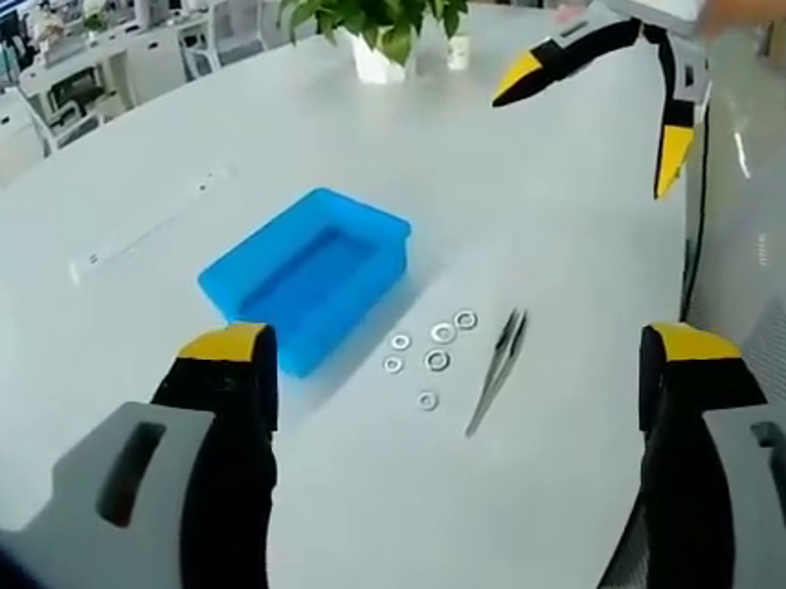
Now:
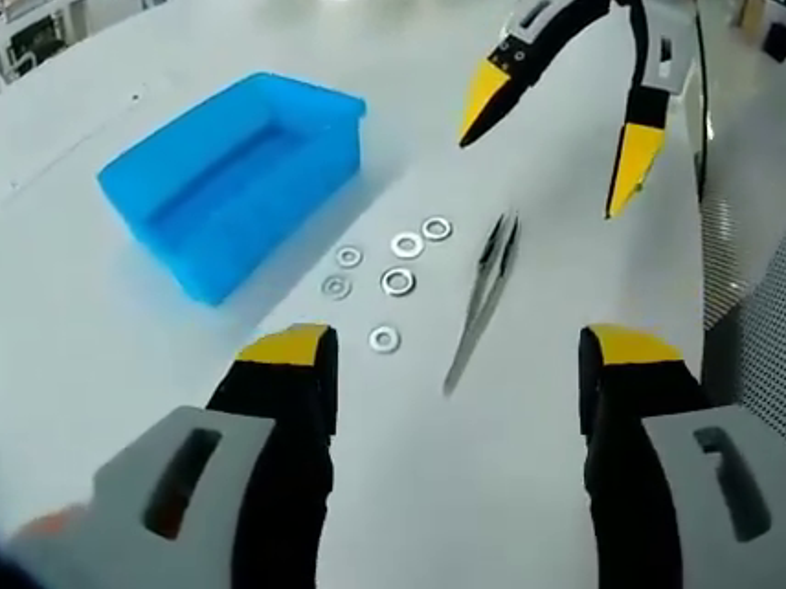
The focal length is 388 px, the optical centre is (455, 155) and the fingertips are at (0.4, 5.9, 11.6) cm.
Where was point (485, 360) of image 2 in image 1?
[498, 413]
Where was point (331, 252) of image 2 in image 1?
[387, 338]
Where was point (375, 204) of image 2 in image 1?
[419, 301]
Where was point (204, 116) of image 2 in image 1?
[279, 228]
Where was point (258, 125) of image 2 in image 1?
[319, 229]
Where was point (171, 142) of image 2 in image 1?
[254, 250]
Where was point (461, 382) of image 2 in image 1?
[480, 429]
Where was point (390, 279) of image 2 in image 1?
[431, 358]
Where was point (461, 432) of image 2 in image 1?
[481, 468]
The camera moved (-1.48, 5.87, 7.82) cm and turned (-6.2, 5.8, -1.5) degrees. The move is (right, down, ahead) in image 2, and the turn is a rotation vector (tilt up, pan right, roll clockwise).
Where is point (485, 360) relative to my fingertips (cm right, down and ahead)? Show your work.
Match in image 1: (498, 413)
Lens distortion: too large to triangulate
Depth ≈ 16.8 cm
Right of the camera ≈ 1.4 cm
Down from the camera ≈ 9.9 cm
From the fingertips = (right, down, depth) - fingertips = (1.4, 9.9, 16.8) - (0.4, 5.9, 11.6) = (1.0, 4.0, 5.2) cm
Between the fingers? no
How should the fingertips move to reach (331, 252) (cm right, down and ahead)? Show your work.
Match in image 1: (387, 338)
Lens distortion: too large to triangulate
Depth ≈ 21.6 cm
Right of the camera ≈ -7.3 cm
Down from the camera ≈ 5.7 cm
From the fingertips = (right, down, depth) - fingertips = (-7.3, 5.7, 21.6) - (0.4, 5.9, 11.6) = (-7.7, -0.2, 10.0) cm
Between the fingers? no
